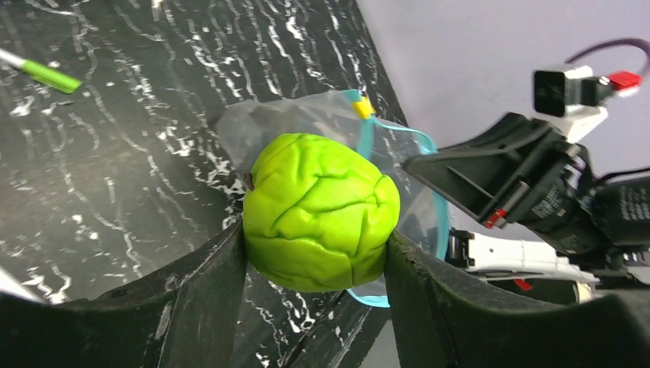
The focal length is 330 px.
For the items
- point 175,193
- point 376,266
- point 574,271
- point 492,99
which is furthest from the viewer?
point 492,99

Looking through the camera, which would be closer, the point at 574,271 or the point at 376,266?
the point at 376,266

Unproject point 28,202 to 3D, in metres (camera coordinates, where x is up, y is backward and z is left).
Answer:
(-0.013, -0.293, 0.260)

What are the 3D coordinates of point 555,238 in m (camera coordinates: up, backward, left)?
(-0.049, -0.316, -0.228)

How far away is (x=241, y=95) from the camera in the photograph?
0.470 meters

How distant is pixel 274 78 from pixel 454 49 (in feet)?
1.362

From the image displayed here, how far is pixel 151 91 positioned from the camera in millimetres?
382

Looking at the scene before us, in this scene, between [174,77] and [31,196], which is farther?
[174,77]

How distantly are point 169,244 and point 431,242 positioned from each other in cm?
28.3

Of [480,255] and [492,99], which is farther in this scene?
[492,99]

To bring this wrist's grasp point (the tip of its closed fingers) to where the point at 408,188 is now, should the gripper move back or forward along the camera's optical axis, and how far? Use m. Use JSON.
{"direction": "forward", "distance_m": 0.151}

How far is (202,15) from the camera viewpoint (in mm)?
443

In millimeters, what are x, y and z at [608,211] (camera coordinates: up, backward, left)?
(-20, -278, -246)

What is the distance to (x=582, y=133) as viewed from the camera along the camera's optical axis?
282mm

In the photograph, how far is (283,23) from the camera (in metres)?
0.550

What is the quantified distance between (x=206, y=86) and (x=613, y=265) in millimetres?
502

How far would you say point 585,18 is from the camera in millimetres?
555

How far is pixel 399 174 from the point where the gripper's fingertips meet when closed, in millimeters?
163

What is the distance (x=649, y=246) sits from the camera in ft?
1.032

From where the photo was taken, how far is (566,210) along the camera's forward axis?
29.8 centimetres

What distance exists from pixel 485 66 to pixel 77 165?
0.715 meters

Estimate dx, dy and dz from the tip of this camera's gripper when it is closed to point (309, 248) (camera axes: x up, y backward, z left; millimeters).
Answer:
(-2, 36, 1)

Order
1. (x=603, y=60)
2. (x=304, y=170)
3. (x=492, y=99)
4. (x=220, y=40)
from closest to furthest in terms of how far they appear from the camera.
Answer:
(x=304, y=170) → (x=220, y=40) → (x=603, y=60) → (x=492, y=99)

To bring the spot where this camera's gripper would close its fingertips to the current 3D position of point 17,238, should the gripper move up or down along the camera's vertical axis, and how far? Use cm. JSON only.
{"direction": "down", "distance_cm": 2.5}

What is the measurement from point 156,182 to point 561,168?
1.304 ft

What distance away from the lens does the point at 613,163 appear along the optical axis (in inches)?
24.72
